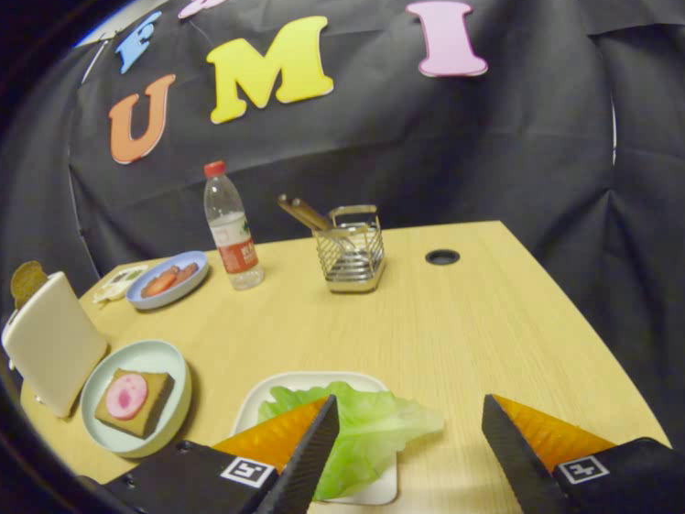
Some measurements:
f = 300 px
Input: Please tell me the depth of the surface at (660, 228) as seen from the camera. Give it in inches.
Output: 13.6 inches
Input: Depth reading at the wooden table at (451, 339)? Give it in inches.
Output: 11.5 inches
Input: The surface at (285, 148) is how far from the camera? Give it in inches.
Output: 28.0 inches
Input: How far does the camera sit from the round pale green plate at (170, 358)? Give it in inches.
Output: 12.6 inches
